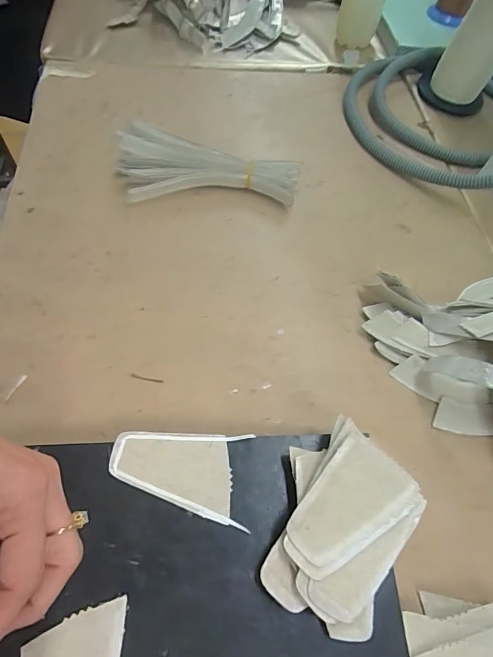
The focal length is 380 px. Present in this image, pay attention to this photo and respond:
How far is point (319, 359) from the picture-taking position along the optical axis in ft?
1.15

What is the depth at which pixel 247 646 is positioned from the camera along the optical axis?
0.23 metres

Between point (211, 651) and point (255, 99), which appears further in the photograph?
point (255, 99)

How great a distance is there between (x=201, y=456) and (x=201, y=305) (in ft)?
0.47

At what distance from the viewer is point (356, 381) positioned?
343 mm

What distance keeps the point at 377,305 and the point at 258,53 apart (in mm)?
438

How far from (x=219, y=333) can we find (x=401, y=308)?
173 mm

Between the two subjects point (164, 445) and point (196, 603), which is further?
point (164, 445)

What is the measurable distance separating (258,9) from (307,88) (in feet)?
0.47

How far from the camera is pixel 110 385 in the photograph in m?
0.32

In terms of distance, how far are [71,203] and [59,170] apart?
0.05 m

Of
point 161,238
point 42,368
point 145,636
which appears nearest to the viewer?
point 145,636

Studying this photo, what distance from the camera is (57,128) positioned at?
0.47 metres

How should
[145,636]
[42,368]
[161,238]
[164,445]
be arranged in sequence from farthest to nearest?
[161,238]
[42,368]
[164,445]
[145,636]

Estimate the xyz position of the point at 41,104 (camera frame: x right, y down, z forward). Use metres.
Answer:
(-0.263, -0.287, 0.492)

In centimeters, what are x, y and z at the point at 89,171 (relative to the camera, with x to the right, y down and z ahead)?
(-17.9, -18.0, 43.9)

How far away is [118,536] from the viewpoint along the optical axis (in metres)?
0.25

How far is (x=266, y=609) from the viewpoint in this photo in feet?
0.78

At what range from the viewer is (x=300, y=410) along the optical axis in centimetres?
32.6

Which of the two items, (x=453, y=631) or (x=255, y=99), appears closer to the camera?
(x=453, y=631)

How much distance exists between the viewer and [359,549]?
0.23 meters

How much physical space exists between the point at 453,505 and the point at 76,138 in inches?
21.30

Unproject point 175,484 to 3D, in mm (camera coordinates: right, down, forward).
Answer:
(-49, 109, 266)
